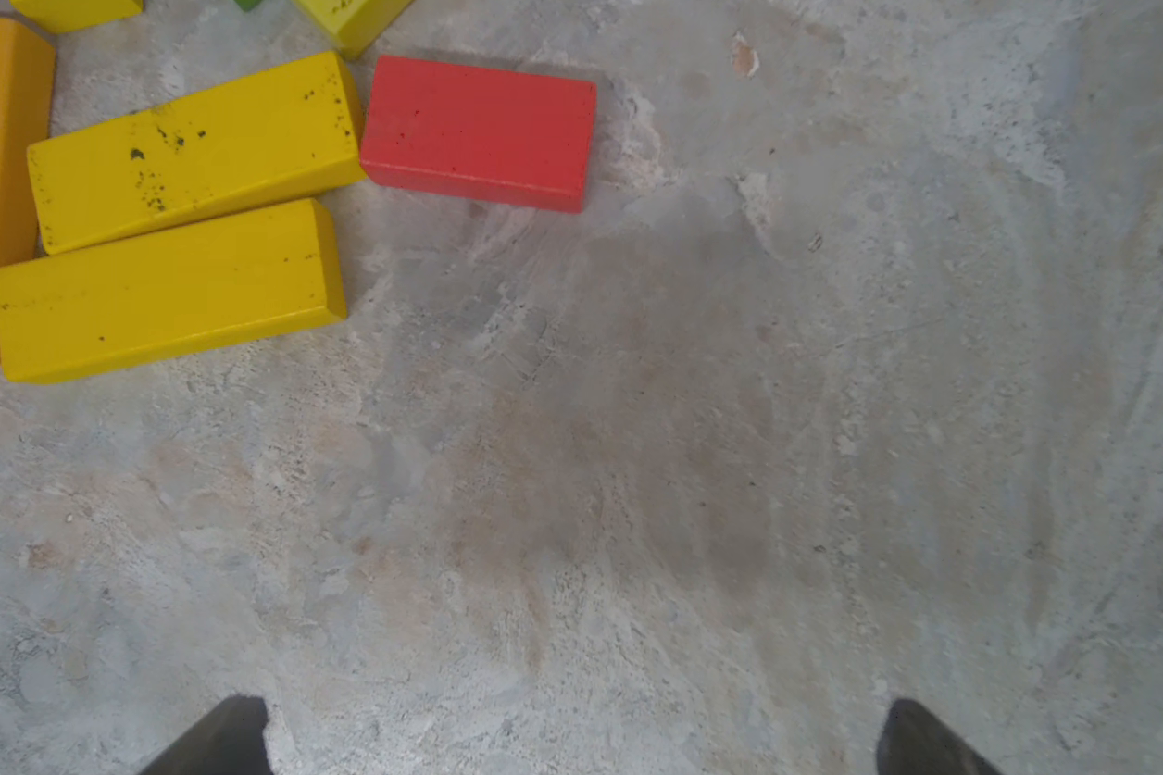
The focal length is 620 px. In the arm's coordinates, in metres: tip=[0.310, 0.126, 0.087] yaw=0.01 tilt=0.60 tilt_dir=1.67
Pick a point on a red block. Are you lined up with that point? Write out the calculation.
Red block: pixel (479, 130)
Where the gripper would land if lowered vertically: (585, 610)
Offset right in the image ≈ -0.029 m
Offset up in the image ≈ 0.118 m
Image right, in the arm's axes = (cos(yaw), sin(yaw)) = (cos(0.01), sin(0.01)) = (1.000, 0.010)
Image up, in the arm's axes = (-sin(yaw), cos(yaw)) = (-0.010, 1.000)
Move = offset right × image right + offset up × image up = -0.029 × (1.000, 0.010) + 0.118 × (-0.010, 1.000) = (-0.030, 0.118) m
Target = tip + move = (0.310, 0.126) + (-0.030, 0.118) = (0.280, 0.244) m
Distance to move = √((-0.030)² + 0.118²) = 0.122 m
Lined up (within 0.02 m)? 0.122 ≥ 0.02, so no
